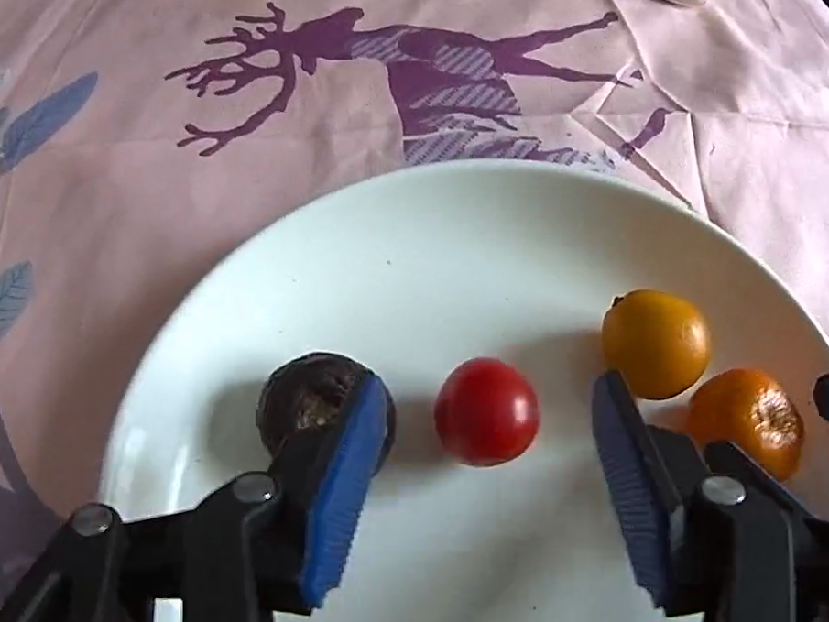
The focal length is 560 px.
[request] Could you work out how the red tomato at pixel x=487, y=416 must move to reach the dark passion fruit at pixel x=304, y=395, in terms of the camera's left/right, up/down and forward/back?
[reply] left: 5 cm / up: 0 cm / back: 0 cm
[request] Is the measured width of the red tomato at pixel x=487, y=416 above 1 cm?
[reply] yes
